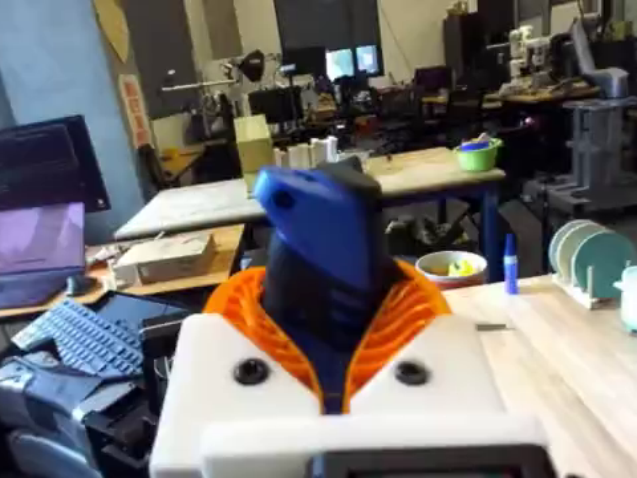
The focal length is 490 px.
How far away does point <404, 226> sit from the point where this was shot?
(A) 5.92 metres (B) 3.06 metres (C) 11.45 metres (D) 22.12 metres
(B) 3.06 metres
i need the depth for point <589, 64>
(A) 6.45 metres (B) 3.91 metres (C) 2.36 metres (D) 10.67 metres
(B) 3.91 metres
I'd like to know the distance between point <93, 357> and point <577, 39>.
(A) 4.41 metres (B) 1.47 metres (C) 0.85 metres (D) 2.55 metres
(A) 4.41 metres
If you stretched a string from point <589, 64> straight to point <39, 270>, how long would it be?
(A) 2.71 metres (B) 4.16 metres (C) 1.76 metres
(B) 4.16 metres
